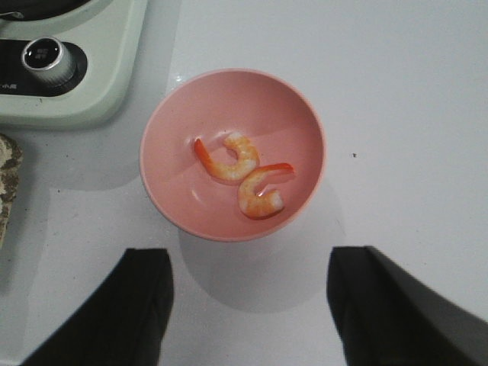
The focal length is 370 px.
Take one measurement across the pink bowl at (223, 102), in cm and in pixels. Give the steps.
Actual size ≈ 13.2 cm
Opposite edges: (140, 155), (325, 155)
Size in the image = 325 - 140 = 185 px
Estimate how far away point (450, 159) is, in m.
0.320
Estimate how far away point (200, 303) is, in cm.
29.2
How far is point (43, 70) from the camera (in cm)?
27.9
